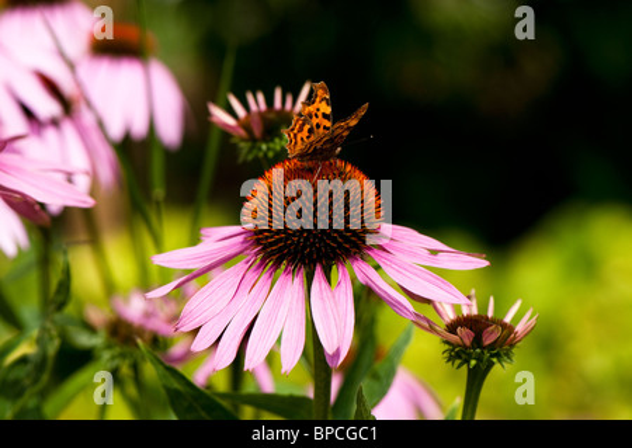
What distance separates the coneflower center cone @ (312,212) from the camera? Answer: 0.309 meters
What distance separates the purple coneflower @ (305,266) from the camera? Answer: 0.302 meters
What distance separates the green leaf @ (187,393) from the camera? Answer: 0.302 meters
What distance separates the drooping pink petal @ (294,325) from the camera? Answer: 0.283 meters
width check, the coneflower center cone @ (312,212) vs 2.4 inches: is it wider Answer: No
